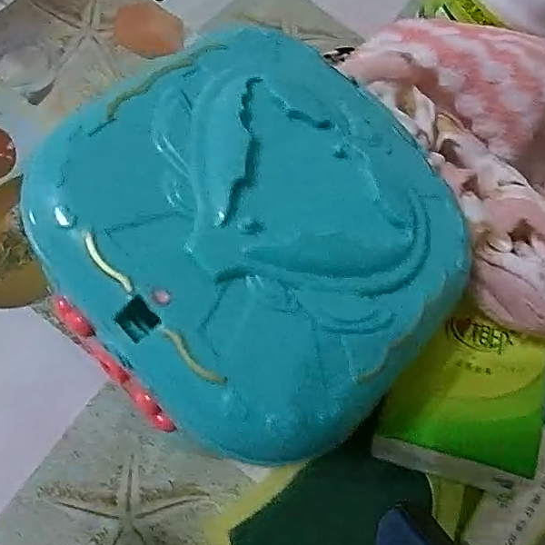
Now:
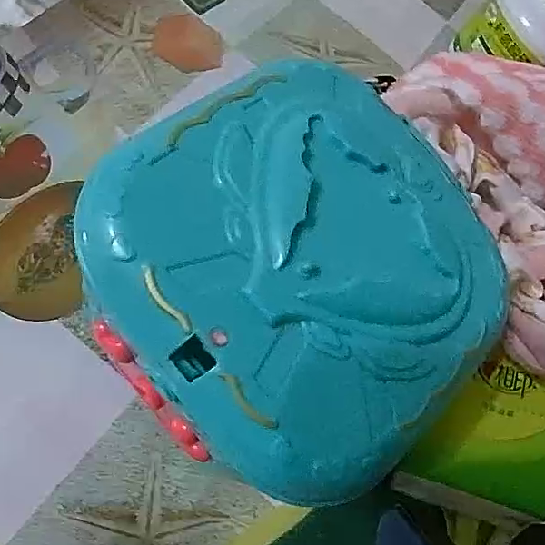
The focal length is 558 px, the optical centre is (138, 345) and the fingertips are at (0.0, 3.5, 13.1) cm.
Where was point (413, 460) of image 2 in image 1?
[388, 422]
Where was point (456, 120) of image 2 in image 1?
[414, 82]
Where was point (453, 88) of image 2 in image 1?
[410, 51]
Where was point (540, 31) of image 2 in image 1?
out of view
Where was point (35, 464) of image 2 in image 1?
[10, 447]
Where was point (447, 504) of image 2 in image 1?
[429, 469]
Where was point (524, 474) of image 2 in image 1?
[507, 433]
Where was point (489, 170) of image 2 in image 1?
[452, 130]
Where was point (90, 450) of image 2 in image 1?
[66, 433]
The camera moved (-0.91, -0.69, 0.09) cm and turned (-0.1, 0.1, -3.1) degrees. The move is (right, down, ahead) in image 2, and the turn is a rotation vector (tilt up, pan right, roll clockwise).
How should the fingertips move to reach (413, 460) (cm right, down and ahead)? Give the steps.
Match in image 1: (388, 422)
Lens distortion: too large to triangulate
Depth by eye ~ 13.0 cm
Right of the camera ~ 7.1 cm
Down from the camera ~ 3.0 cm
Offset = (right, down, depth) - fingertips = (7.1, 3.0, 13.0) - (0.0, 3.5, 13.1) = (7.1, -0.5, -0.1) cm
Would the fingertips close on that exact spot? no
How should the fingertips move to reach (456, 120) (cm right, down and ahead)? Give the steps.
Match in image 1: (414, 82)
Lens distortion: too large to triangulate
Depth by eye ~ 14.2 cm
Right of the camera ~ 9.8 cm
Down from the camera ~ -7.0 cm
Offset = (right, down, depth) - fingertips = (9.8, -7.0, 14.2) - (0.0, 3.5, 13.1) = (9.8, -10.5, 1.1) cm
Would the fingertips close on that exact spot? no
